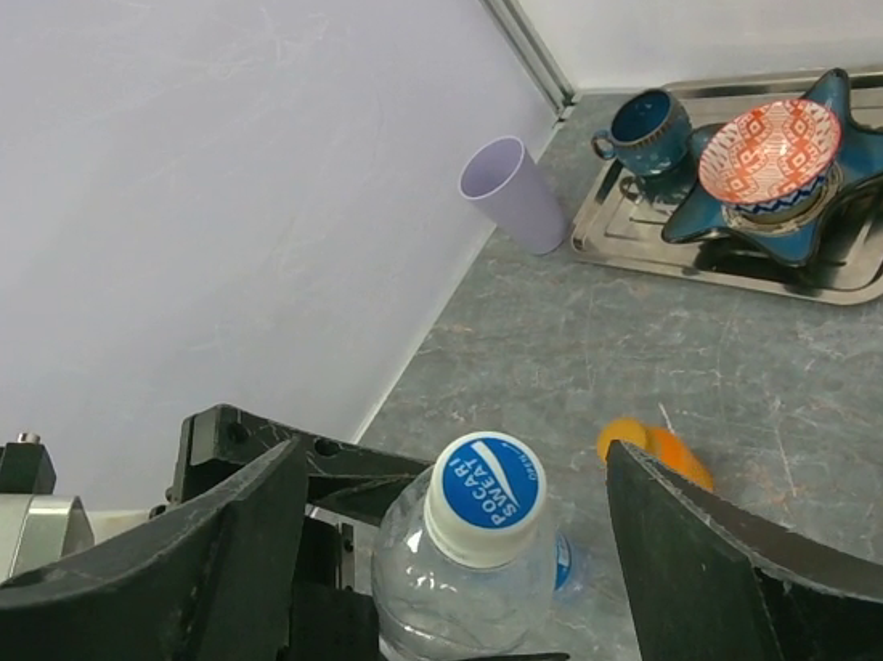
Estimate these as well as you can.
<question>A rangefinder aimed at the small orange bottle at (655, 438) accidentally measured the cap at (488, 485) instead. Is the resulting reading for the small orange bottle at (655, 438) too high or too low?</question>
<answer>too low</answer>
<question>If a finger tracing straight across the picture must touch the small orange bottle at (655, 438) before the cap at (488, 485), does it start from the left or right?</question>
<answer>right</answer>
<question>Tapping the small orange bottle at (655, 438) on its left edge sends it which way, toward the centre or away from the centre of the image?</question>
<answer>away from the centre</answer>
